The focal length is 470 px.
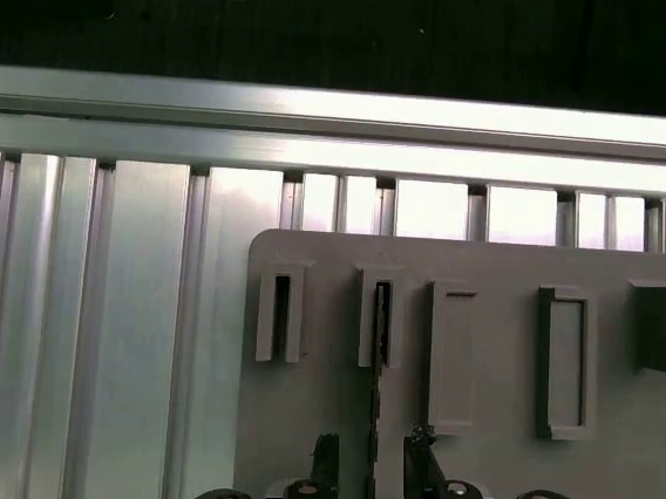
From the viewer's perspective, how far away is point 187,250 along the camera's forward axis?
0.644ft

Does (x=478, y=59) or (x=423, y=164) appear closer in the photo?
(x=423, y=164)

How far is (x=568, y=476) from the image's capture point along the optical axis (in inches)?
7.25

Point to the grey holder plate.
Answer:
(318, 401)

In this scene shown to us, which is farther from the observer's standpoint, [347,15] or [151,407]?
[347,15]

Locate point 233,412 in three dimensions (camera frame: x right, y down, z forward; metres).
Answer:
(-0.040, 0.067, 0.188)

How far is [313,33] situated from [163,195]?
3.266 ft

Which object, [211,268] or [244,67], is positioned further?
[244,67]

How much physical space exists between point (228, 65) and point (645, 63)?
0.986 metres

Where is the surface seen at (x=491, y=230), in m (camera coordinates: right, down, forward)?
(0.068, -0.008, 0.198)

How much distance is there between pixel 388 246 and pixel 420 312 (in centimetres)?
3.0

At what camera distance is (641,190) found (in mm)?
202

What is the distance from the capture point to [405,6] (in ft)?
3.564

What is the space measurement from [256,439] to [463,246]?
4.50 inches

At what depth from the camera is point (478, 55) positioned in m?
1.079

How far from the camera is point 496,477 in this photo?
0.183 meters

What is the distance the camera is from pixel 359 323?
0.571 feet

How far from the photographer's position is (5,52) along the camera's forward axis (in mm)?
1042
